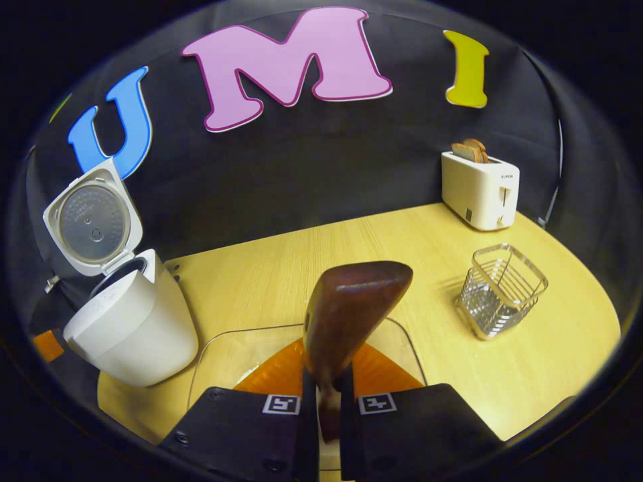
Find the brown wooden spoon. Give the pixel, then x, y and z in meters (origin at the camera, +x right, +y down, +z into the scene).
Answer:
[352,310], at (0.010, 0.026, 0.066)

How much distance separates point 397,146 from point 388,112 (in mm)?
95

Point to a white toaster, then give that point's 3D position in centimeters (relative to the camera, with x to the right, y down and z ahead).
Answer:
(479, 188), at (32.7, -12.6, 34.7)

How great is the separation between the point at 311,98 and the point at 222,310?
0.485 metres

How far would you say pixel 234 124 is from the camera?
1.043ft

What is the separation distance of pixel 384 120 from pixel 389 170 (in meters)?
0.140

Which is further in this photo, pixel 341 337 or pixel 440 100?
pixel 440 100

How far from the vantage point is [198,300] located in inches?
16.35

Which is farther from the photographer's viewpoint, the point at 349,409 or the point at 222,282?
the point at 222,282

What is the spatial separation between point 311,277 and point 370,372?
1.068ft

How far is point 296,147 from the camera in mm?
390

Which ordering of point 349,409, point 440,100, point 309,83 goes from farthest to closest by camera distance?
point 440,100
point 309,83
point 349,409

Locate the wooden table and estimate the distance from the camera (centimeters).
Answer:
(293,268), 44.7 centimeters

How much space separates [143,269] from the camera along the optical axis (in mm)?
268

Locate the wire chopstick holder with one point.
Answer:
(503, 287)

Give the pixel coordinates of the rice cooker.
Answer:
[124,329]

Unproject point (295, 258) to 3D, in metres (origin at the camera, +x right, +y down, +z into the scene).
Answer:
(-0.057, 0.044, 0.474)

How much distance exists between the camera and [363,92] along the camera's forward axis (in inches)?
12.07

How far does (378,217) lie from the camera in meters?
0.552

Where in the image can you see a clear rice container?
[232, 352]

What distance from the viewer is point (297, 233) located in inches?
22.51

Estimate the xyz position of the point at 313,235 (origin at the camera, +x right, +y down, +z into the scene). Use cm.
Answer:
(-2.1, -1.6, 54.4)

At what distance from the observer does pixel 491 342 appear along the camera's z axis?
7.50 inches
